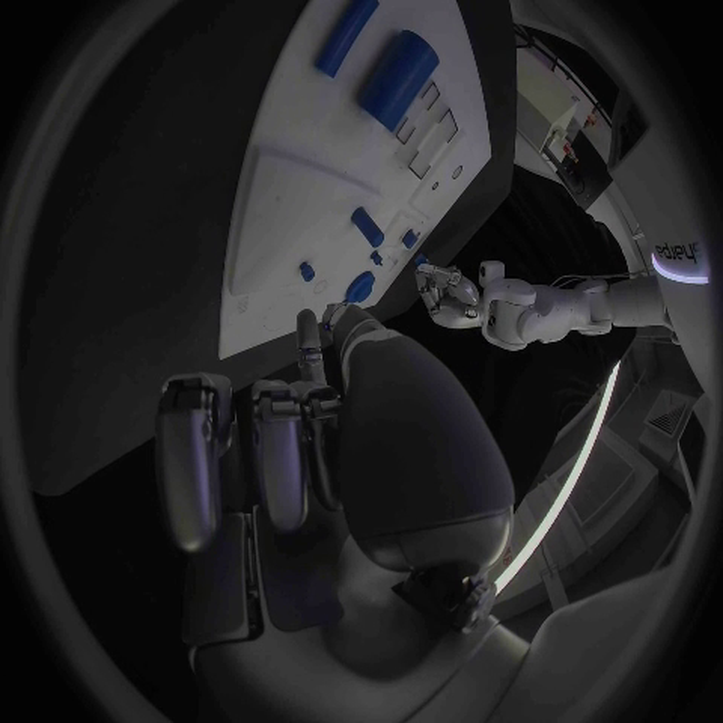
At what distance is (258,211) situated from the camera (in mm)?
117

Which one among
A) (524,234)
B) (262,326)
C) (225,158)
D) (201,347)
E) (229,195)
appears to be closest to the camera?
(225,158)

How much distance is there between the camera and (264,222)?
127mm

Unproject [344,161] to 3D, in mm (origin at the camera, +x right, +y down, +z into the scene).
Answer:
(-10, -136, 141)

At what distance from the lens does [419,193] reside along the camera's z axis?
23.6cm

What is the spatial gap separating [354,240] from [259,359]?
8.47 inches

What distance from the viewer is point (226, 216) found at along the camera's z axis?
11.8 cm

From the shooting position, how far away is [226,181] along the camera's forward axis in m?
0.099

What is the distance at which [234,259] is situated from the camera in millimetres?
135

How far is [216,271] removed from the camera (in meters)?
0.146

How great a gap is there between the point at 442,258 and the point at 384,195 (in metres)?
0.477

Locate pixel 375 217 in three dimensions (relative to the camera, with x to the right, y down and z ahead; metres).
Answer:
(0.025, -0.146, 0.233)

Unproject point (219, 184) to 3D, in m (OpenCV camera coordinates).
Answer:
(-0.091, -0.094, 0.097)

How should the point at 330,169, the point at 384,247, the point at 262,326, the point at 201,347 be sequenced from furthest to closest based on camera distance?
the point at 384,247 → the point at 262,326 → the point at 201,347 → the point at 330,169

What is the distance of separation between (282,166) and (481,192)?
502 mm

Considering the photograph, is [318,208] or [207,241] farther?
[318,208]

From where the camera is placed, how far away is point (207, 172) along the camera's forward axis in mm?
85

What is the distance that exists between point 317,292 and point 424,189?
193 millimetres

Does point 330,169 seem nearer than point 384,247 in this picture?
Yes

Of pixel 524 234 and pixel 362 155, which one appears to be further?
pixel 524 234

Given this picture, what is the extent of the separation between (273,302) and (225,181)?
134mm

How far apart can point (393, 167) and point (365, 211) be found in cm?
5.6

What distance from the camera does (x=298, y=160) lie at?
4.43 inches
